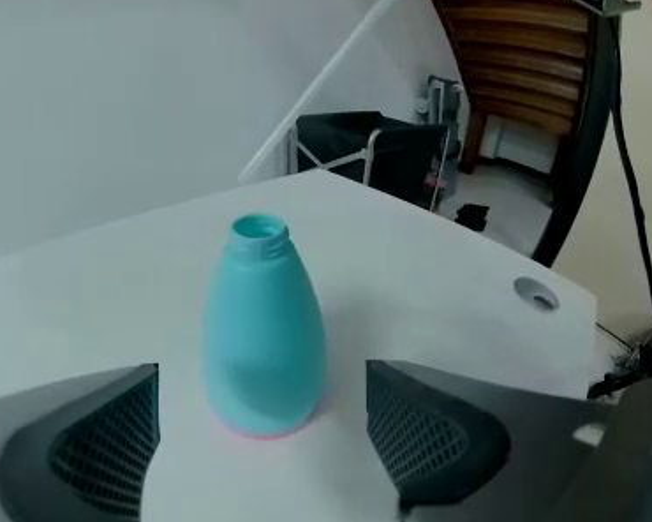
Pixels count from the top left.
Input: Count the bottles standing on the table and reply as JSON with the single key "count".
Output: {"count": 1}
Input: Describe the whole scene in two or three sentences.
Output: An open, turquoise bottle without a cap stands on a pale tabletop, with the two dark, textured gripper fingers reaching in from the bottom of the view. The table has a round hole near its right corner. Beyond it are a plain wall, a black fabric item with a metal frame, and a brown slatted wooden piece of furniture.
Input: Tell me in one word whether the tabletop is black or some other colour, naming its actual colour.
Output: White
Input: How much extra depth does the point at (240, 126) have over the point at (233, 52)?
Output: 20.7 centimetres
Input: how far away is the teal plastic spray bottle at pixel (261, 330) from the camera in this shot
Output: 10.7 centimetres
